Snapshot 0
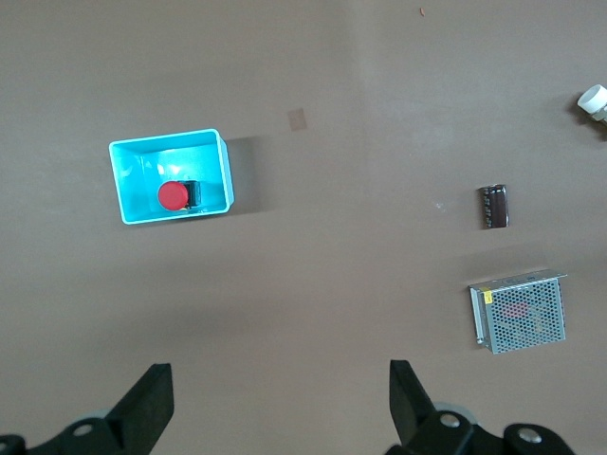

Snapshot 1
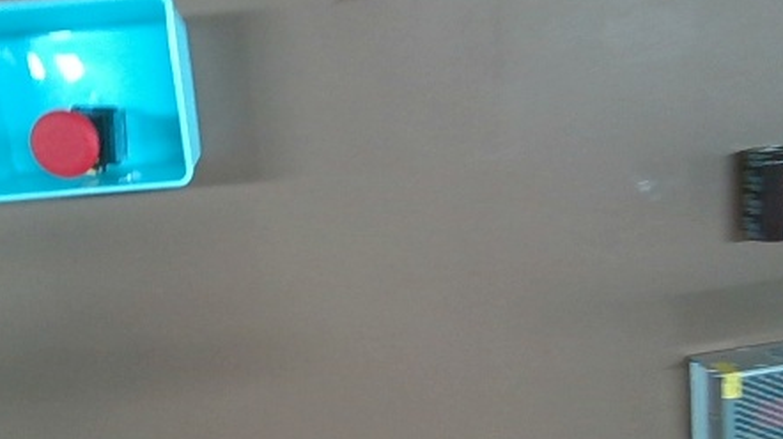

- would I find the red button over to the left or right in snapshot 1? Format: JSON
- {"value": "left"}
